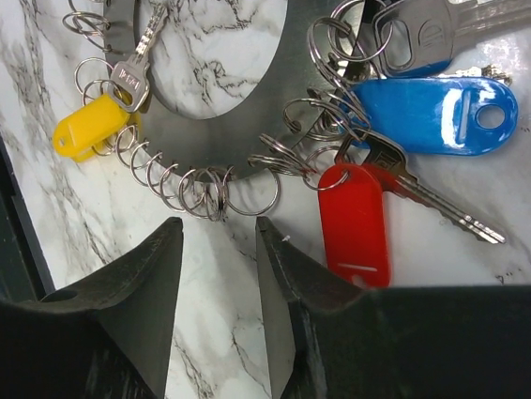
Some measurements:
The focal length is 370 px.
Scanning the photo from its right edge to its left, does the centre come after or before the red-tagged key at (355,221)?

after

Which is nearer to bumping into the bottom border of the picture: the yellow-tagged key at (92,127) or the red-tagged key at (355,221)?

the red-tagged key

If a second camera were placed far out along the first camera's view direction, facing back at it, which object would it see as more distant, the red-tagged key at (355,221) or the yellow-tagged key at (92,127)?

the red-tagged key

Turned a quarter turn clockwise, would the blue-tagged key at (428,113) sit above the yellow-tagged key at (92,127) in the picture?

no

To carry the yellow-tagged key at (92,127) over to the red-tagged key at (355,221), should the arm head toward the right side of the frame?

yes

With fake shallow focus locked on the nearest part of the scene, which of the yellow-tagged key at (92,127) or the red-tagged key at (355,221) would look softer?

the yellow-tagged key

